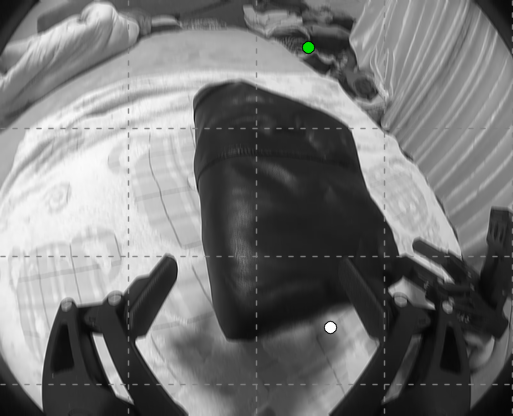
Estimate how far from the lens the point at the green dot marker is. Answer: The point at the green dot marker appears at a camera distance of 45.9 in.
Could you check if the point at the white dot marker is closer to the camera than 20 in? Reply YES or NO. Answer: YES
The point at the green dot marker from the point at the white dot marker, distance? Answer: The 3D distance between the point at the green dot marker and the point at the white dot marker comes to 68.5 in.
